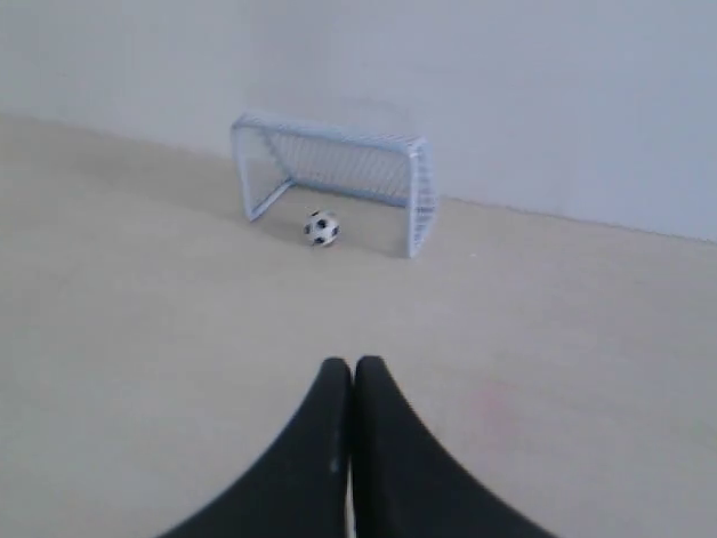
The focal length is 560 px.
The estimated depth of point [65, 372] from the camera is 20.1 in.
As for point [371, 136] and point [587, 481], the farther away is point [371, 136].
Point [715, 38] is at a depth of 18.6 in.
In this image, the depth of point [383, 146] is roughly 21.0 in.
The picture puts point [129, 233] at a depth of 26.7 in.
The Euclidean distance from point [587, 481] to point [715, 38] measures 14.9 in.
